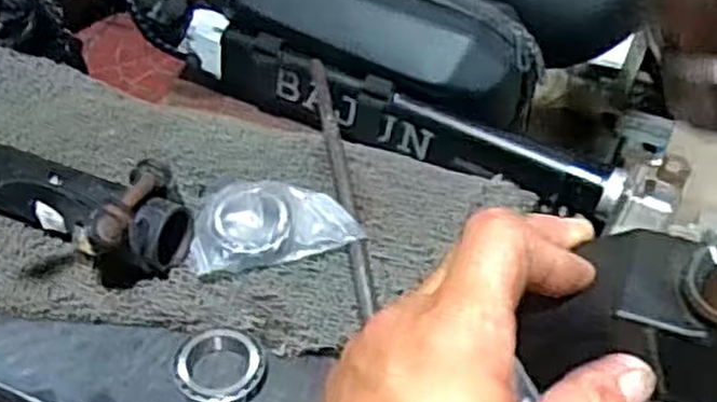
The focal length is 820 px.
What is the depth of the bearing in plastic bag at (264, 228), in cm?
43.2
